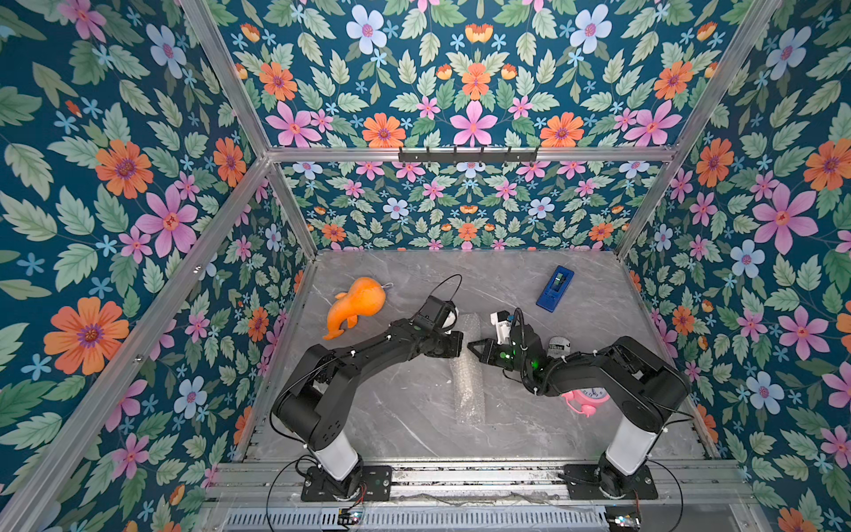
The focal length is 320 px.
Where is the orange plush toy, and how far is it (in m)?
(365, 296), 0.999 m
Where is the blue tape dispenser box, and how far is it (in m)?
(548, 299), 1.025 m
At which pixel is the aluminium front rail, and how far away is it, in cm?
(229, 483), 76.8 cm
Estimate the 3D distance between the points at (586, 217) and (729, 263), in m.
0.451
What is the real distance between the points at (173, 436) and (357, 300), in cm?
50.8
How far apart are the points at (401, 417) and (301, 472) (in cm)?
25.5
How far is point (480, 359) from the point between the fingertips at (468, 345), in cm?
9.5
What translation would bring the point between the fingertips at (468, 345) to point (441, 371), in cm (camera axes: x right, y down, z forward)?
-7.7, 7.8, 1.2
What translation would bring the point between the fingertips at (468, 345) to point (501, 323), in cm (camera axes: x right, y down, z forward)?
8.4, -6.8, -5.2
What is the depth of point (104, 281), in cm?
53.4
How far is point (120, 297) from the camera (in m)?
0.559
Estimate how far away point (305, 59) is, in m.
0.768
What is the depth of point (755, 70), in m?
0.724
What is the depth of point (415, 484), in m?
0.765
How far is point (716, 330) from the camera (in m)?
0.847
